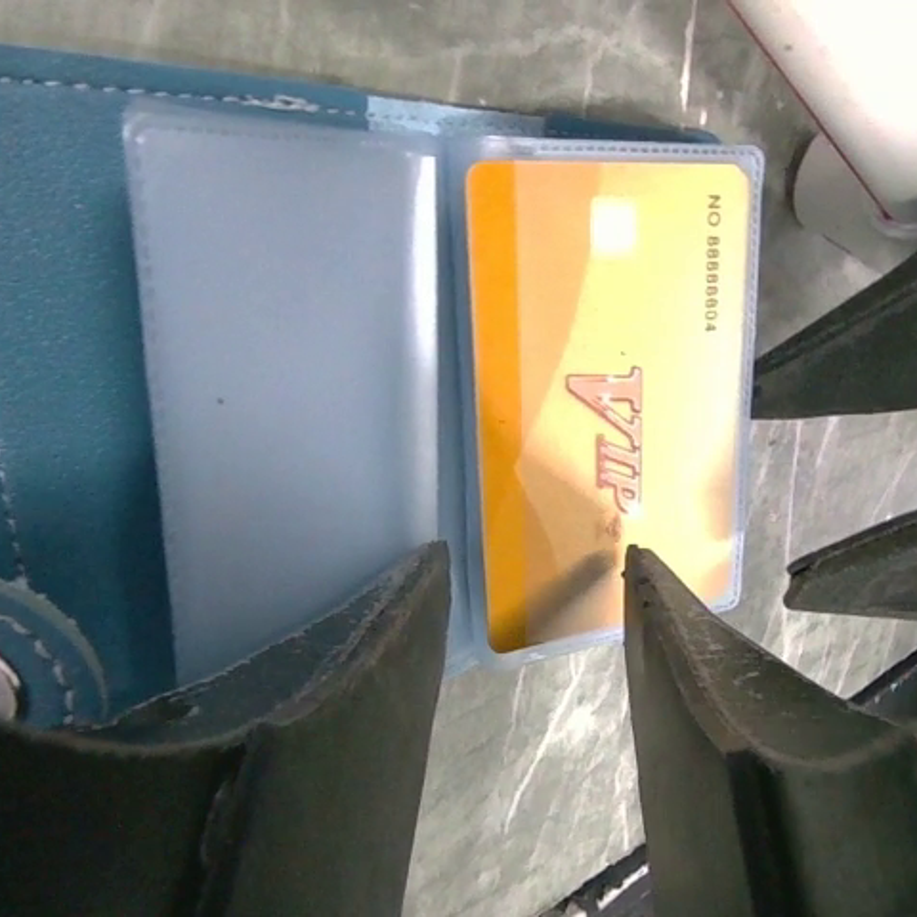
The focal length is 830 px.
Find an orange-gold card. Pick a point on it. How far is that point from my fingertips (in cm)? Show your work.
Where the fingertips would meet: at (531, 560), depth ≈ 14.9 cm
Orange-gold card: at (610, 243), depth ≈ 14.1 cm
Forward = object depth − fingertip depth = 14.1 − 14.9 = -0.8 cm
Right of the fingertips ≈ 1.4 cm
Down from the fingertips ≈ -5.5 cm
Straight-line distance = √(forward² + right² + down²) = √((-0.8)² + 1.4² + (-5.5)²) = 5.7 cm
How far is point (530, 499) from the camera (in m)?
0.147
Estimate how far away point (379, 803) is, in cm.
9.6
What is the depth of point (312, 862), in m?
0.071
